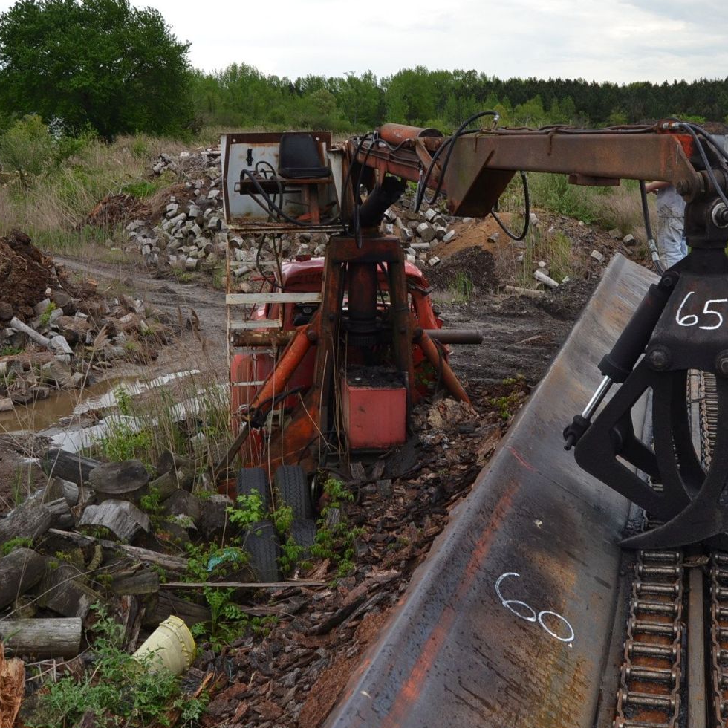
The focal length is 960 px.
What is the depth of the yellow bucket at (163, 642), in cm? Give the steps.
Opposite edges: (188, 628), (149, 671)
Actual size ≈ 26.0 cm
Size in the image = sqrt((188 - 149)^2 + (671 - 628)^2) = 58 px
Depth = focal length * actual size / size in the image = 960 * 26.0 / 58 = 430.3 cm
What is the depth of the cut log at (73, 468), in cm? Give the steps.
Opposite edges: (40, 457), (89, 474)
Actual size ≈ 32.7 cm
Size in the image = sqrt((89 - 40)^2 + (474 - 457)^2) = 52 px
Depth = focal length * actual size / size in the image = 960 * 32.7 / 52 = 603.7 cm
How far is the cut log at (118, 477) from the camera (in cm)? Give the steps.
Opposite edges: (87, 479), (149, 479)
Actual size ≈ 37.2 cm
Size in the image = 149 - 87 = 62 px
Depth = focal length * actual size / size in the image = 960 * 37.2 / 62 = 576.0 cm
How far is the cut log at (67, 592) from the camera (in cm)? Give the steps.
Opposite edges: (43, 575), (97, 598)
Actual size ≈ 28.2 cm
Size in the image = sqrt((97 - 43)^2 + (598 - 575)^2) = 59 px
Depth = focal length * actual size / size in the image = 960 * 28.2 / 59 = 458.8 cm
